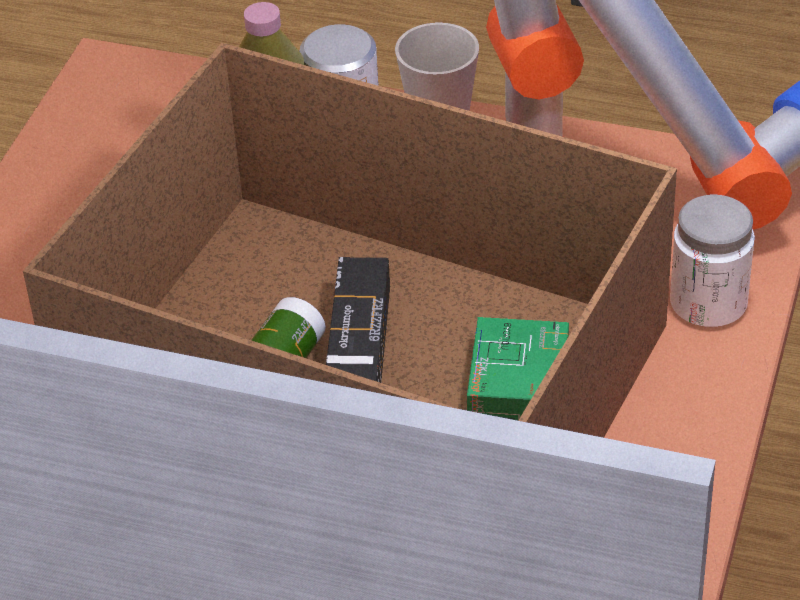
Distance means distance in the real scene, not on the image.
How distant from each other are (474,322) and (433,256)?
0.284ft

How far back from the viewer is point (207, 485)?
1.32 m

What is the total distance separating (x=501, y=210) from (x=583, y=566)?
1.768 feet

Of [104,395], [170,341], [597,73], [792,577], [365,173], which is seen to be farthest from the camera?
[597,73]

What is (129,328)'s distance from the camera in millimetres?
1577

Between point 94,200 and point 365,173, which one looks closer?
point 94,200

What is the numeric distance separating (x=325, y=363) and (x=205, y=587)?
376 millimetres

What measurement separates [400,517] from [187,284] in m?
0.58

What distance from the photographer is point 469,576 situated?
1.31 m

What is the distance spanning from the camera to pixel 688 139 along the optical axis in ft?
5.73

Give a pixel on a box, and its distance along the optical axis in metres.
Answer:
(511, 363), 1.698 metres

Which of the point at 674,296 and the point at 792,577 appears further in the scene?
the point at 792,577

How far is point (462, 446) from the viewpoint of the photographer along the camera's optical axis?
1225 millimetres

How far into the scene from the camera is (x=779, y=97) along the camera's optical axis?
181.0 centimetres

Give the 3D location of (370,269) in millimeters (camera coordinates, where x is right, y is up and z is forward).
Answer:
(-24, 25, 1770)

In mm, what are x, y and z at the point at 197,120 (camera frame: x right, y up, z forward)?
(-166, 148, 1768)

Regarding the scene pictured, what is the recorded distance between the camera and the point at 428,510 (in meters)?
1.27

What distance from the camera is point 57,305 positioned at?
1.60 metres
